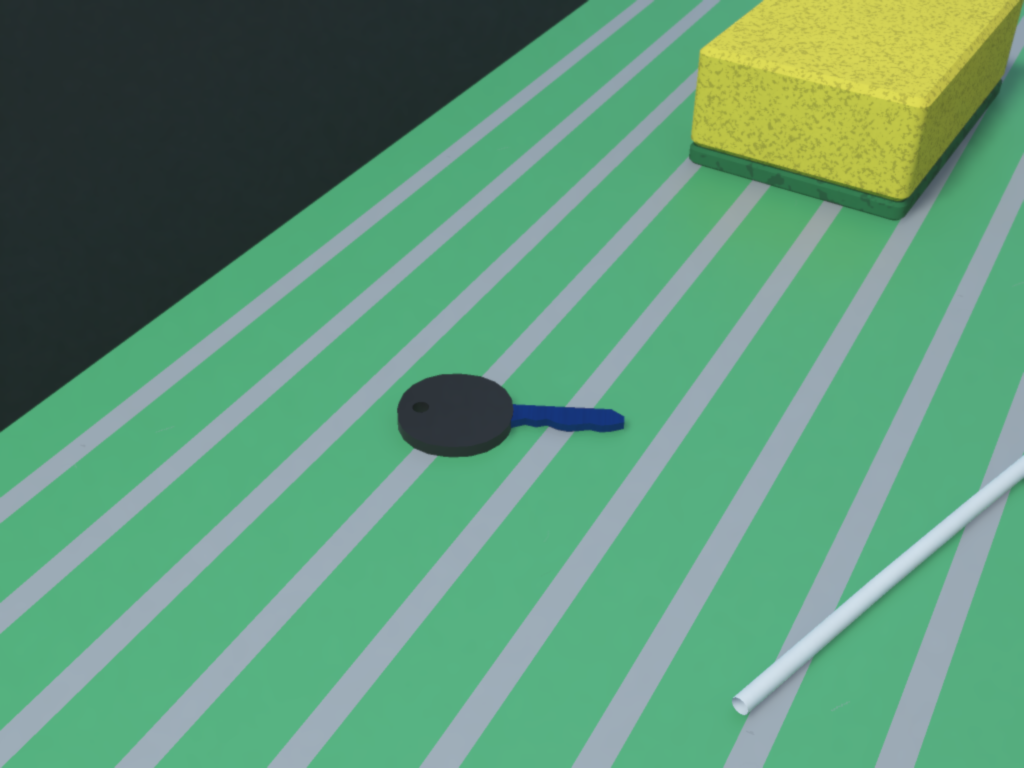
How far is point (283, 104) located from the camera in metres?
0.598

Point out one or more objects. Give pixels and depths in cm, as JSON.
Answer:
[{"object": "key", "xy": [481, 416], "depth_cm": 29.1}]

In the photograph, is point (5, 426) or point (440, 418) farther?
point (5, 426)

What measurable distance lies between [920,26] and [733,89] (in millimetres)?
65

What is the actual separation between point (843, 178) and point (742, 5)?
0.530 ft

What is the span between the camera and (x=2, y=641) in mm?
241

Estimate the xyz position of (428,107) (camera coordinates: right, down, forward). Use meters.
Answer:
(-0.048, -0.160, 0.720)

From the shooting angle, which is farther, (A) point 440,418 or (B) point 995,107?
(B) point 995,107

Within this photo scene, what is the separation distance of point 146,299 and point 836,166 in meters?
0.319

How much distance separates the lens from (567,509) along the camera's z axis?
0.888ft

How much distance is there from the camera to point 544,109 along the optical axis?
0.426 meters

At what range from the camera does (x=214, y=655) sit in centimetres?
23.8

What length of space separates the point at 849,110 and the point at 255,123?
317mm

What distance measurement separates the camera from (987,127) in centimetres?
41.7

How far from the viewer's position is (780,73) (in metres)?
0.362

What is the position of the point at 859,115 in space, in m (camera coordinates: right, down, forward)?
(0.099, -0.077, 0.356)

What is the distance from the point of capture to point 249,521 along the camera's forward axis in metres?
0.267
